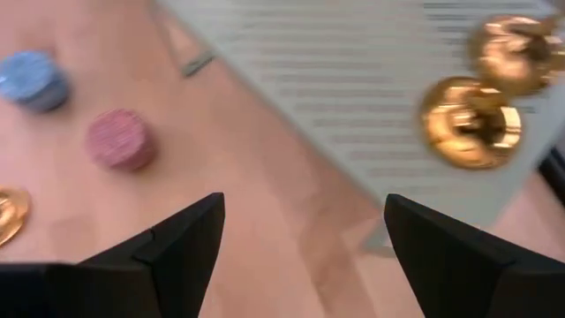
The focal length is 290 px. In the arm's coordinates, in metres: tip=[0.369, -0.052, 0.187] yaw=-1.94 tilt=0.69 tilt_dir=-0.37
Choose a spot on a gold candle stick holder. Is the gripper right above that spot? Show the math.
Gold candle stick holder: pixel (14, 198)
Spot straight below the gripper: (292, 239)
Gap right in the picture ≈ -0.294 m
Gap up in the picture ≈ 0.040 m
Picture right, in the arm's axes = (cos(yaw), sin(yaw)) = (cos(-1.94), sin(-1.94)) = (-0.361, -0.933)
Picture up, in the arm's axes = (-sin(yaw), cos(yaw)) = (0.933, -0.361)
Move = gap right * picture right + gap up * picture up = -0.294 * (-0.361, -0.933) + 0.040 * (0.933, -0.361) = (0.143, 0.260) m
Target = tip + move = (0.369, -0.052) + (0.143, 0.260) = (0.512, 0.208) m
Distance to move = sqrt(0.143^2 + 0.260^2) = 0.297 m
Lined up (within 0.02 m)? 0.297 >= 0.02, so no
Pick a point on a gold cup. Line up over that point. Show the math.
Gold cup: pixel (471, 120)
Spot straight below the gripper: (292, 239)
Gap right in the picture ≈ 0.114 m
Gap up in the picture ≈ 0.066 m
Picture right, in the arm's axes = (cos(yaw), sin(yaw)) = (cos(-1.94), sin(-1.94)) = (-0.361, -0.933)
Picture up, in the arm's axes = (-sin(yaw), cos(yaw)) = (0.933, -0.361)
Move = gap right * picture right + gap up * picture up = 0.114 * (-0.361, -0.933) + 0.066 * (0.933, -0.361) = (0.020, -0.130) m
Target = tip + move = (0.369, -0.052) + (0.020, -0.130) = (0.389, -0.182) m
Distance to move = sqrt(0.020^2 + (-0.130)^2) = 0.132 m
Lined up before the move (within 0.02 m)? 0.132 >= 0.02, so no
